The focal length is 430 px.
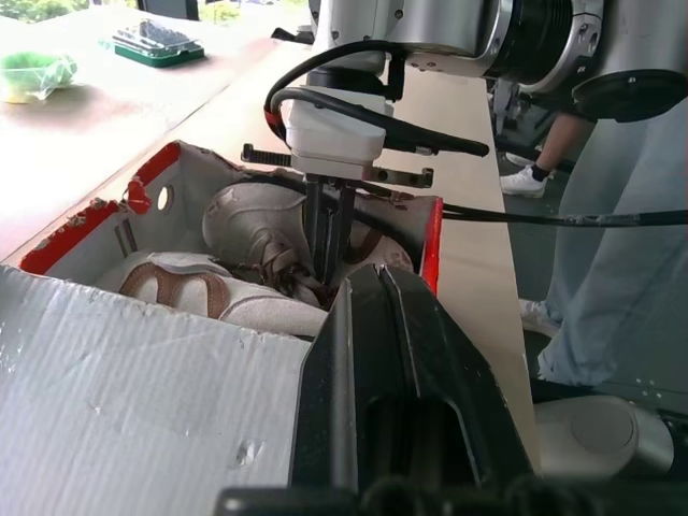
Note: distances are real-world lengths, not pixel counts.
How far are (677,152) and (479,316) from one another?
2.407 feet

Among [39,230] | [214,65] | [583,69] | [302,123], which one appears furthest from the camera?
[214,65]

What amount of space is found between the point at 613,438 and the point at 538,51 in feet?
1.144

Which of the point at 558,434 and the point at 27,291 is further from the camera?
the point at 558,434

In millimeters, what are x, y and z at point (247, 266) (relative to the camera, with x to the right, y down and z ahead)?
(-61, 4, 272)

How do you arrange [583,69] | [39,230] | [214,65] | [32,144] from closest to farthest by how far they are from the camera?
[583,69], [39,230], [32,144], [214,65]

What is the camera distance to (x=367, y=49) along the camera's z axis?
0.715 ft

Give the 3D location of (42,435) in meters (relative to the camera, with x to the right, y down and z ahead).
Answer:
(-0.106, 0.062, 0.147)

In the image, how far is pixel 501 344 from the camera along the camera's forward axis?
295mm

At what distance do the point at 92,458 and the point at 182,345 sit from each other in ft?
0.153

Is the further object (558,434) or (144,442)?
(558,434)

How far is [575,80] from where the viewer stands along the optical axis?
0.260m

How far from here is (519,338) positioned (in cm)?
30.1

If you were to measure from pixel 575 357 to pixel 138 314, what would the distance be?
3.922 ft

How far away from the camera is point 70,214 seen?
33.9 centimetres

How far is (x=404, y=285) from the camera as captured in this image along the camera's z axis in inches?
3.07

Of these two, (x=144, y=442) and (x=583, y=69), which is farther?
(x=583, y=69)

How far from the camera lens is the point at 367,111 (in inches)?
7.81

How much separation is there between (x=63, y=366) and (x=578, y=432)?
42.1 cm

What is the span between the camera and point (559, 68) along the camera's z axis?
9.93 inches

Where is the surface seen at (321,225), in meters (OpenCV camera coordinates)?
(-0.012, -0.020, 0.250)

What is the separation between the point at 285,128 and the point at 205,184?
9.8cm

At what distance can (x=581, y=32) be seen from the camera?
23.9 cm
